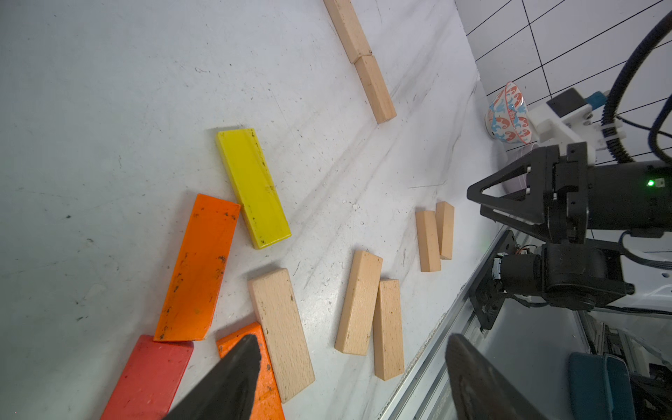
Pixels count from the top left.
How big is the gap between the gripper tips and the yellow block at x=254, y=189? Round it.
Approx. 13 cm.
